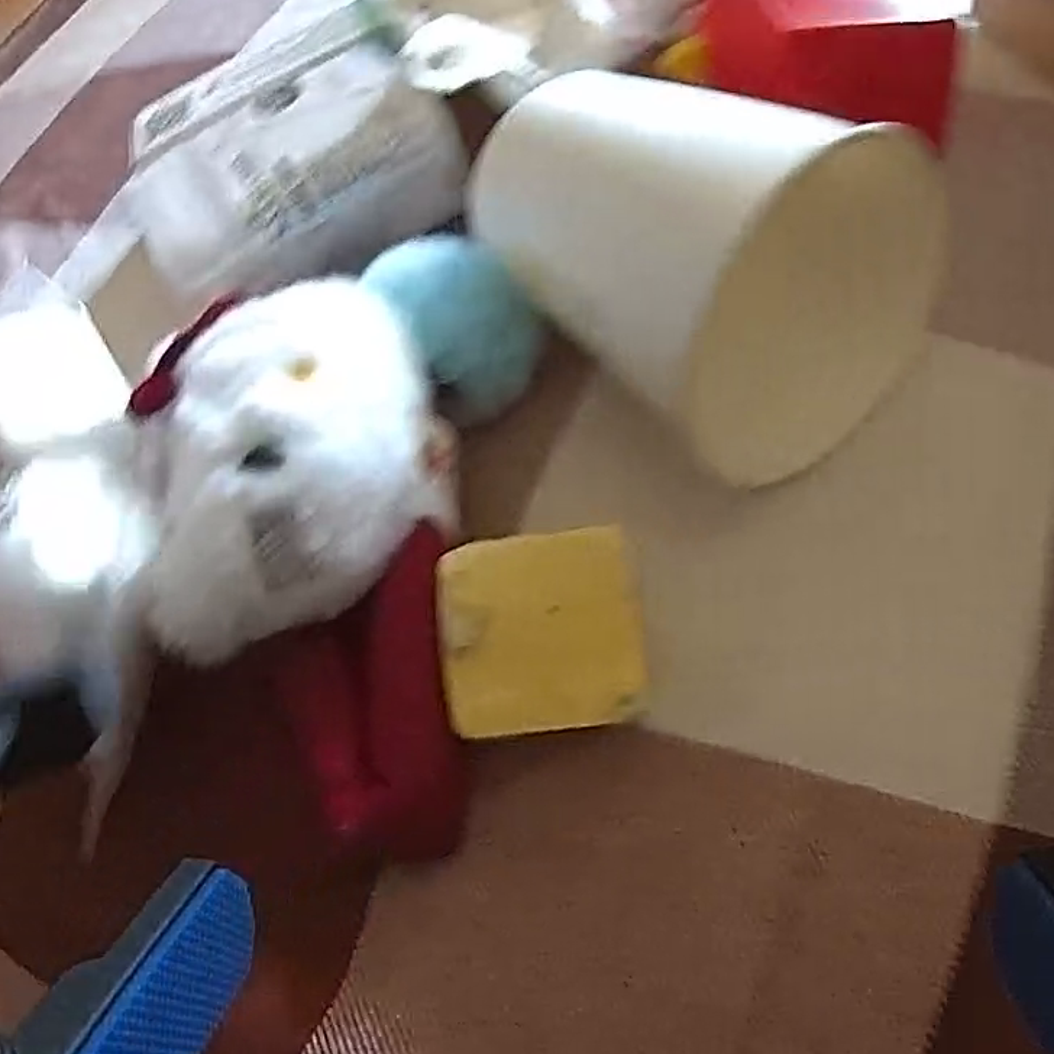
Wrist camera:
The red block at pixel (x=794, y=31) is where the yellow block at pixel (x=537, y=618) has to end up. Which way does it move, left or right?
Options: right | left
right
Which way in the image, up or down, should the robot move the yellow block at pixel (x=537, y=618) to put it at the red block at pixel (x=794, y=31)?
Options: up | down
up
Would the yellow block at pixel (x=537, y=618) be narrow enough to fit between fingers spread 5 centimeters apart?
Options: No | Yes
Yes
